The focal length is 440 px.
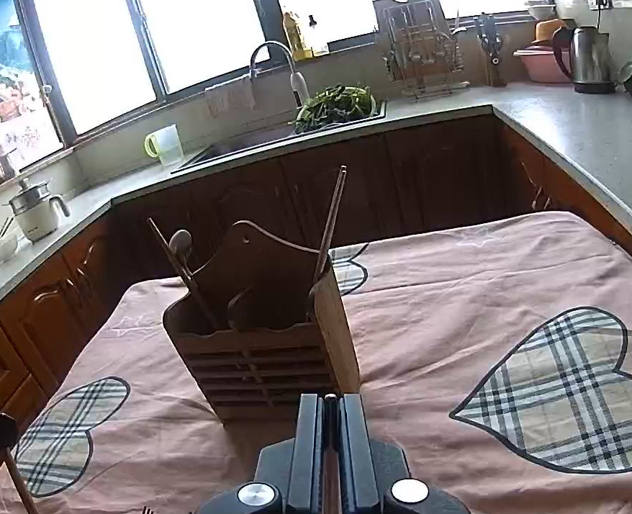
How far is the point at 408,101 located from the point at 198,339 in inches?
56.98

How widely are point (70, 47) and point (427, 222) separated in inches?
85.34

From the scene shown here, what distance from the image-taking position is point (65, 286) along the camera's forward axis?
1.31 meters

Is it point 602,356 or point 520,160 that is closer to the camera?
point 602,356

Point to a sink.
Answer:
[257,137]

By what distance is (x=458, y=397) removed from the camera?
0.38 m

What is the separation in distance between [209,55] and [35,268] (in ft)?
4.53

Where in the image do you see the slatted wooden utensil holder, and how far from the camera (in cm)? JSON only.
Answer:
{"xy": [260, 345], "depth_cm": 36.2}

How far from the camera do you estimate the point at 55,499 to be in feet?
1.19

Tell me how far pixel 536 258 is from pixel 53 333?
134.2 cm

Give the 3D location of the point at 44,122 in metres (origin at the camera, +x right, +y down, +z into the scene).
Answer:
(-1.538, -0.795, 2.100)

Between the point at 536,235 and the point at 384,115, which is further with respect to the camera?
the point at 384,115

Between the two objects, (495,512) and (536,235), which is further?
(536,235)

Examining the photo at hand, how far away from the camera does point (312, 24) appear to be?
1770 mm

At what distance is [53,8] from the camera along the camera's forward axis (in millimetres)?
1944

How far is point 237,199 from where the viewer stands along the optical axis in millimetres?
1531

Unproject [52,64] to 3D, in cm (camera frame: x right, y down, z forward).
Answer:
(-153.7, -116.0, 209.6)

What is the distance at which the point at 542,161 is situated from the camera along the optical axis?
2.870 ft

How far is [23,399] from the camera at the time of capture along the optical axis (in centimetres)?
104.5
